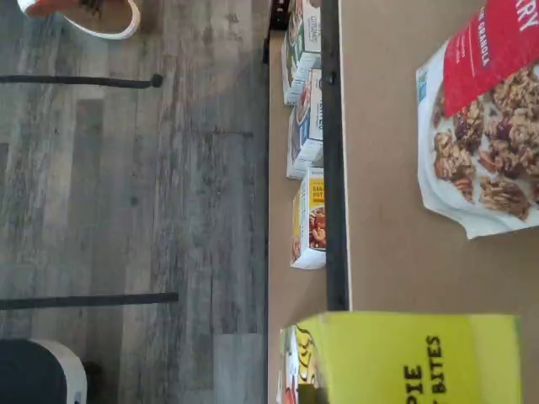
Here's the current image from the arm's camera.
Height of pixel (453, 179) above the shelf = 0.037 m
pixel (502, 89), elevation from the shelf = 0.087 m
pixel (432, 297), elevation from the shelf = 0.000 m
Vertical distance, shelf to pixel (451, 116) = 0.050 m
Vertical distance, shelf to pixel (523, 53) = 0.101 m
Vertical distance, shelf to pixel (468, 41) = 0.067 m
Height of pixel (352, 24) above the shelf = 0.000 m
